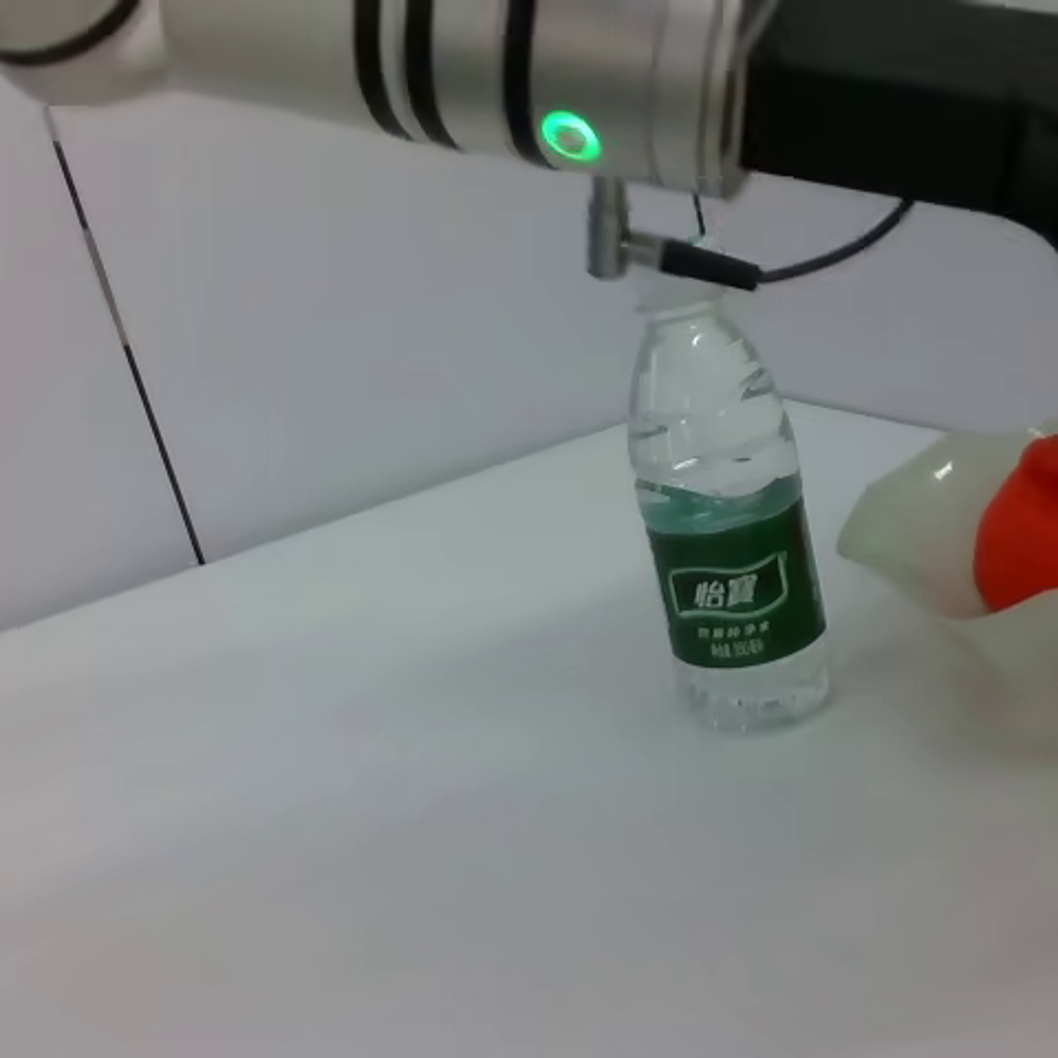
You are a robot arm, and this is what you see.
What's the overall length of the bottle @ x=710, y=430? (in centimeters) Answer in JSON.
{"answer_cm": 16.5}
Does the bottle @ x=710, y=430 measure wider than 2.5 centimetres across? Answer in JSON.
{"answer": true}
